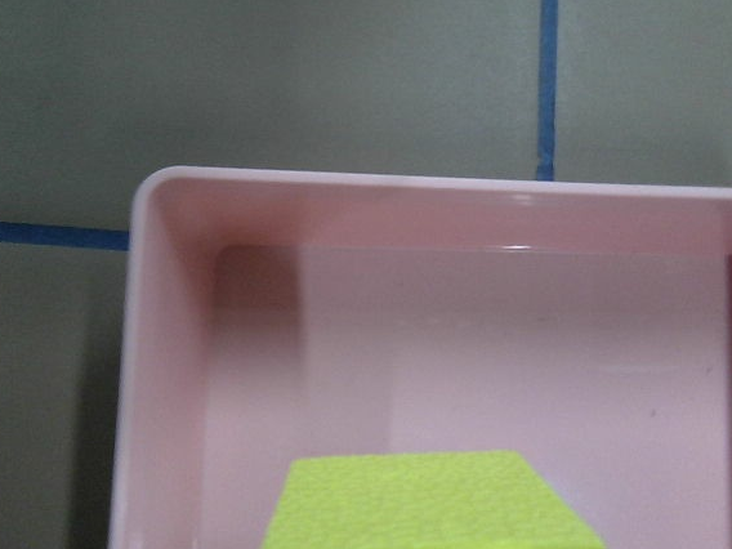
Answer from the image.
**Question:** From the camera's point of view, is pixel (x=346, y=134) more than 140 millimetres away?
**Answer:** yes

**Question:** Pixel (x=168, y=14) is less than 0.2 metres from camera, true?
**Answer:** no

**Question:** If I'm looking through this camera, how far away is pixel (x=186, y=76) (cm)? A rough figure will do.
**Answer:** approx. 32 centimetres

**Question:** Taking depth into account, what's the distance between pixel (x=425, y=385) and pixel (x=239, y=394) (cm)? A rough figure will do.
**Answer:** approx. 9 centimetres

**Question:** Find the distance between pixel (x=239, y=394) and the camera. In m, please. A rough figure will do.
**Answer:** approx. 0.30 metres

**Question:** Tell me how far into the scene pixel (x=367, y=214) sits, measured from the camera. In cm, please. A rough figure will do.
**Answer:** approx. 25 centimetres

